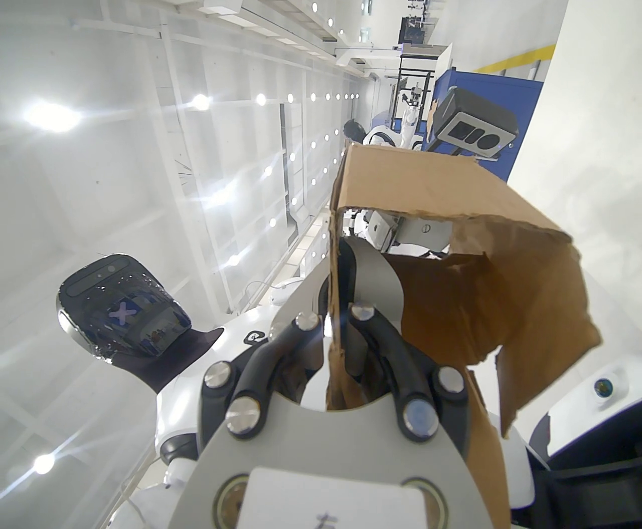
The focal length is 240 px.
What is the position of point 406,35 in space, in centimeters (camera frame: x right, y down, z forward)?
(187.6, -535.7, 562.0)

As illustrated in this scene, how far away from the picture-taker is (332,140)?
25.619ft

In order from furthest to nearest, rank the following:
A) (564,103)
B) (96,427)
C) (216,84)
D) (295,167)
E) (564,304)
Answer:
1. (295,167)
2. (216,84)
3. (96,427)
4. (564,103)
5. (564,304)

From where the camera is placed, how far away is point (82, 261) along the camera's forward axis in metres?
2.97

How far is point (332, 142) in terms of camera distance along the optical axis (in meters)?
7.82

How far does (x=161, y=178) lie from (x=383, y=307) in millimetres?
4656

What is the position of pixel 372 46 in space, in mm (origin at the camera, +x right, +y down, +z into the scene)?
(1220, -5808, 6488)

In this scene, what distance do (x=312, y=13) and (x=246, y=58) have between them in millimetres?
2235

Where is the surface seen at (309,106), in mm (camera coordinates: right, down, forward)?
(-538, -4321, 6894)

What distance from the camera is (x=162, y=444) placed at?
32.8 cm

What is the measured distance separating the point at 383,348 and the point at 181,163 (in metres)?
4.89

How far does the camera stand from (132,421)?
3.45m

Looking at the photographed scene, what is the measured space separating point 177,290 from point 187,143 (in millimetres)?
2531

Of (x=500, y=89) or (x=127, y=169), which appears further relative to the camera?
(x=127, y=169)

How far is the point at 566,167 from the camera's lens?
1.431ft

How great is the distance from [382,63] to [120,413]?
968.8 cm

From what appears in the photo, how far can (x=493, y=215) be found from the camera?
76 mm

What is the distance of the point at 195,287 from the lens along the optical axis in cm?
437.3

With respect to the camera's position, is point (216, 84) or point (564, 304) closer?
point (564, 304)

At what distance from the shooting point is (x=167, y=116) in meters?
3.64

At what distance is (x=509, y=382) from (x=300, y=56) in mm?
8289

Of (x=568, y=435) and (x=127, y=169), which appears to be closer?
(x=568, y=435)

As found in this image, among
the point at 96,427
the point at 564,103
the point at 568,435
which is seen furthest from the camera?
the point at 96,427
